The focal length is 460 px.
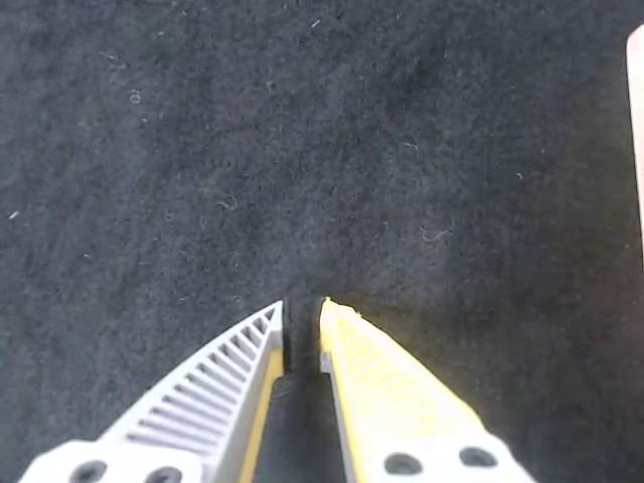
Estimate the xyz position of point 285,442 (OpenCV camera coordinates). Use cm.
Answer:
(-0.8, 6.1, 13.6)

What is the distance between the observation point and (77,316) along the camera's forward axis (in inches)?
5.65

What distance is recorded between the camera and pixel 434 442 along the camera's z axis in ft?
0.247

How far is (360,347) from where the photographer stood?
107mm

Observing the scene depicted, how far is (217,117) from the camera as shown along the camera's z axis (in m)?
0.150

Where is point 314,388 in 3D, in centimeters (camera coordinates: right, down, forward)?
(0.1, 4.5, 13.6)

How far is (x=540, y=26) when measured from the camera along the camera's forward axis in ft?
0.486

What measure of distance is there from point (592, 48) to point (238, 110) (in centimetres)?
11.5

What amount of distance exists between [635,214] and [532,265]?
0.115 feet

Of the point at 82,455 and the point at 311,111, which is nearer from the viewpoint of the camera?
the point at 82,455

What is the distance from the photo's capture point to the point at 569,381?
13.4cm

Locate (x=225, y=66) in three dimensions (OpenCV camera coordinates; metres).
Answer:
(-0.028, -0.056, 0.152)

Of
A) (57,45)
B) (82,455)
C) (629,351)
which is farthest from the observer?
(57,45)

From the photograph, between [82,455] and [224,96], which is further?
[224,96]

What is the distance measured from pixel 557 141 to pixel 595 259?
0.124ft

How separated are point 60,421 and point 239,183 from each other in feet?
0.297

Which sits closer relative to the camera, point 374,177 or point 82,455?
point 82,455

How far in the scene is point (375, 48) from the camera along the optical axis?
0.493 ft

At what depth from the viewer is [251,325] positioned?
0.111 metres

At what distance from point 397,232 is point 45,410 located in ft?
0.396

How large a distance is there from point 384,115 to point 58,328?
0.123 m

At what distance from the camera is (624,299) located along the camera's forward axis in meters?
0.136

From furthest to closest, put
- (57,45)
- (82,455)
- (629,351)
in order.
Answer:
(57,45), (629,351), (82,455)
